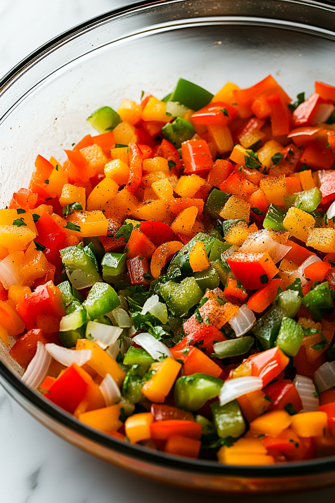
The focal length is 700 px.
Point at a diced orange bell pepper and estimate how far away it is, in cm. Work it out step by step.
Position in the image: (161, 380)
Endpoints: (149, 400), (172, 358)
Apparent span = sqrt((172 - 149)**2 + (400 - 358)**2) = 48 px
Real span ~ 1.7 cm
Depth = focal length * real span / apparent span = 700 * 1.7 / 48 = 24.8 cm
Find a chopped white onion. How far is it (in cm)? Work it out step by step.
Position in the image: (264, 245)
Endpoints: (245, 239), (288, 251)
Apparent span = sqrt((288 - 245)**2 + (251 - 239)**2) = 45 px
Real span ~ 1.8 cm
Depth = focal length * real span / apparent span = 700 * 1.8 / 45 = 28.0 cm
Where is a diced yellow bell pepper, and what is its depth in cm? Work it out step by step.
Position in the image: (101, 361)
Endpoints: (77, 339), (122, 381)
Apparent span = sqrt((122 - 77)**2 + (381 - 339)**2) = 62 px
Real span ~ 2.3 cm
Depth = focal length * real span / apparent span = 700 * 2.3 / 62 = 26.0 cm
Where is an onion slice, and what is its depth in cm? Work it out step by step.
Position in the image: (68, 354)
Endpoints: (46, 350), (90, 358)
Apparent span = sqrt((90 - 46)**2 + (358 - 350)**2) = 45 px
Real span ~ 1.7 cm
Depth = focal length * real span / apparent span = 700 * 1.7 / 45 = 26.4 cm
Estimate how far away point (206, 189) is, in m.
0.32
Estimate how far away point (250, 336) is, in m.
0.27
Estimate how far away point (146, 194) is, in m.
0.32
